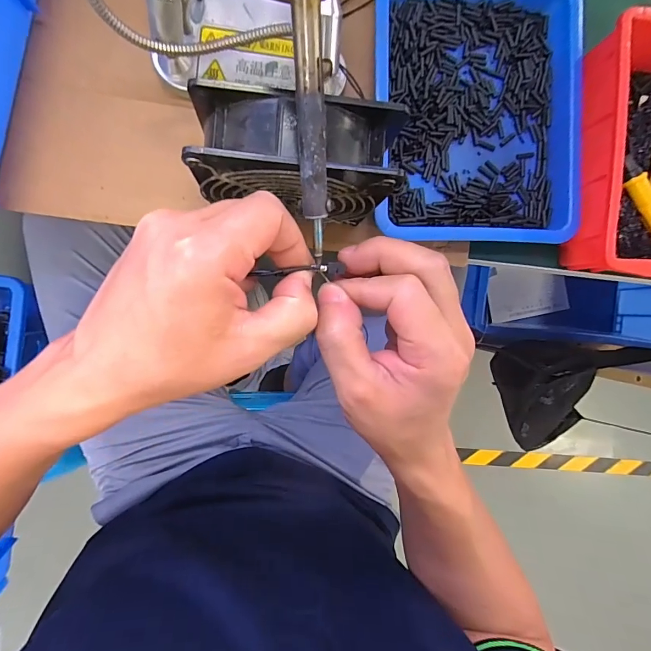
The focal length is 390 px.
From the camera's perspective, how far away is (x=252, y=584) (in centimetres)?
27.2

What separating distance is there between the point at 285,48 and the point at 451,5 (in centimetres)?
14.3

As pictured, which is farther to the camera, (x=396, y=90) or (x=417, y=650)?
(x=396, y=90)

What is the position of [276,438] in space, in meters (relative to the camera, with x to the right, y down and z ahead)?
(-0.060, 0.135, 0.476)

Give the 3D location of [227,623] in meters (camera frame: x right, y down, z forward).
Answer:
(-0.058, 0.174, 0.235)

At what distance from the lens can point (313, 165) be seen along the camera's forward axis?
0.18 meters

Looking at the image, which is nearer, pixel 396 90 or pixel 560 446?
pixel 396 90

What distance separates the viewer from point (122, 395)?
0.558 ft

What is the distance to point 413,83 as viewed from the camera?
0.31 meters

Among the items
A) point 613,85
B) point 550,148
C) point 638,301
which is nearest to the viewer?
point 613,85

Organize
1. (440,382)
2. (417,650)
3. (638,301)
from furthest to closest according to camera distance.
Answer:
(638,301), (417,650), (440,382)

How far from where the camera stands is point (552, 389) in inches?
23.08

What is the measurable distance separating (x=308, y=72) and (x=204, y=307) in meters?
0.11

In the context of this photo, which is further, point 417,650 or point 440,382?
point 417,650

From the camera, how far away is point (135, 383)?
16.9cm

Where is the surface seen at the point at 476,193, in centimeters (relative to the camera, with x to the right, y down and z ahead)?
(12.7, -11.3, 32.9)

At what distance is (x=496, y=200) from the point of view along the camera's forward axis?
332 mm

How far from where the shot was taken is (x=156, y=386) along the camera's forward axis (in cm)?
17.1

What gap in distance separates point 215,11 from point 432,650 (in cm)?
47.4

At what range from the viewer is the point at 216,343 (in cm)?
17.3

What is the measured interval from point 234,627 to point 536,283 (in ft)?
3.42

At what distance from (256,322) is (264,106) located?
0.373ft

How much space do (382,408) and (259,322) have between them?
0.08 metres
